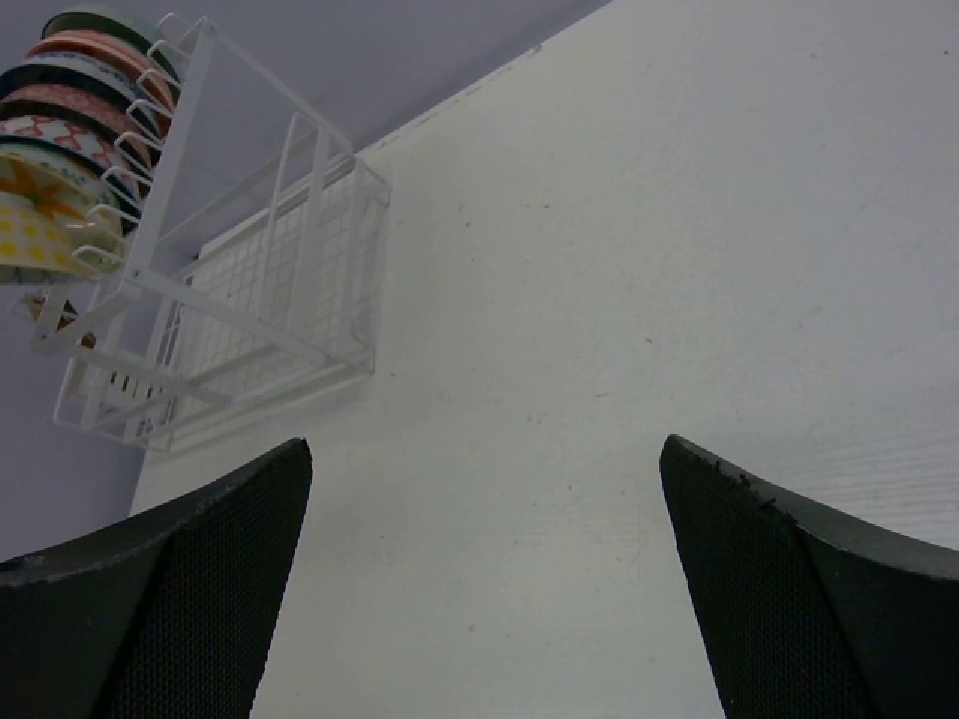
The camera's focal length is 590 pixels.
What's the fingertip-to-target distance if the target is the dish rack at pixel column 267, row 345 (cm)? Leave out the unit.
43.0
